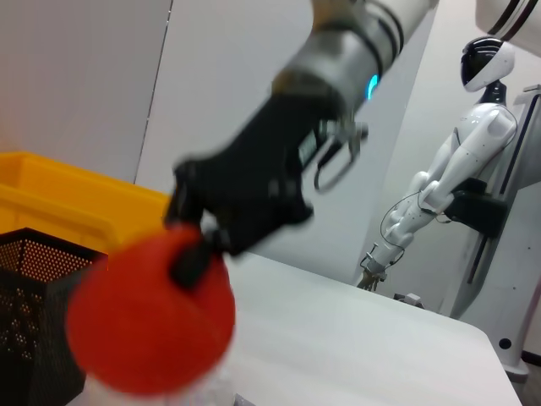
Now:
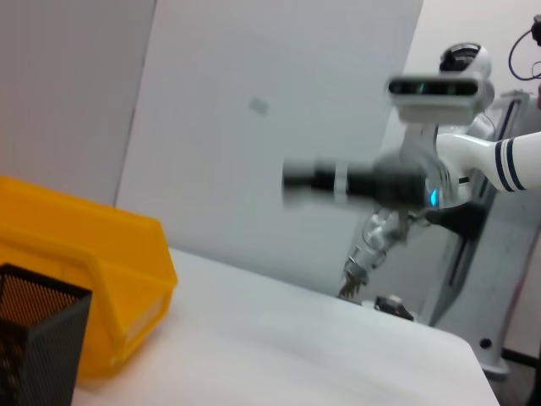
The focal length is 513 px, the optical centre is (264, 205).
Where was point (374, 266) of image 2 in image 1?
[392, 263]
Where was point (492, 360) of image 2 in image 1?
[512, 361]
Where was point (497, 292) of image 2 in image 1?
[517, 291]
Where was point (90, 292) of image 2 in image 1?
[104, 255]
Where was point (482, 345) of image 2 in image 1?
[501, 345]
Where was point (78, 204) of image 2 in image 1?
[97, 180]
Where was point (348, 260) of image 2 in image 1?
[366, 256]
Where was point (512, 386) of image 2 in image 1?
[532, 388]
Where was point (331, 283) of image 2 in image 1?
[347, 271]
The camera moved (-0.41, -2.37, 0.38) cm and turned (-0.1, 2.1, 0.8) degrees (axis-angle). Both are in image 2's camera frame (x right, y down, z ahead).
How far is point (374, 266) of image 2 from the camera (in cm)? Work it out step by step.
In image 1: (392, 263)
Lens distortion: small
With the camera's turn undone = (392, 263) rotated by (0.1, -2.1, -0.8) degrees = (373, 260)
Shift in y = 260 - 266 = -6 px, too small to triangulate
Depth ≈ 208.2 cm
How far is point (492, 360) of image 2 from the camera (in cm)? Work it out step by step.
In image 1: (512, 361)
Lens distortion: small
With the camera's turn undone = (512, 361) rotated by (0.1, -2.1, -0.8) degrees = (491, 354)
Shift in y = 354 - 360 = -6 px, too small to triangulate
Depth ≈ 201.2 cm
